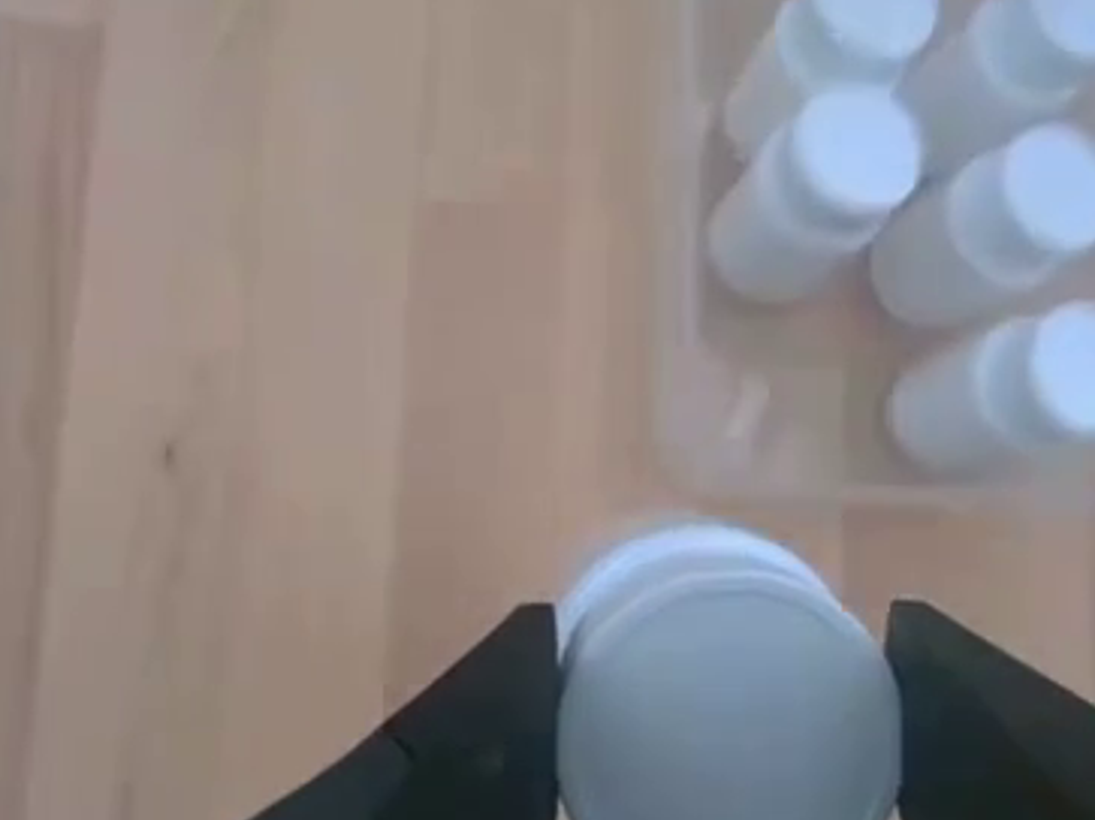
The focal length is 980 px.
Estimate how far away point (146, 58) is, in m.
0.29
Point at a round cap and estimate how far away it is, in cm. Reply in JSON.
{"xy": [885, 10], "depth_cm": 25.6}
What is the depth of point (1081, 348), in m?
0.26
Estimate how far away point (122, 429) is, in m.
0.27
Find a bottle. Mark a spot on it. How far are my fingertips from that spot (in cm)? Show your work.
Where the fingertips would meet: at (693, 670), depth: about 10.9 cm
Bottle: at (984, 236), depth: about 26.6 cm
Ahead = object depth - fingertip depth = 26.6 - 10.9 = 15.7 cm
Right of the fingertips: about 9.5 cm
Down from the fingertips: about -9.1 cm
Distance = sqrt(ahead^2 + right^2 + down^2) = sqrt(15.7^2 + 9.5^2 + (-9.1)^2) = 20.5 cm
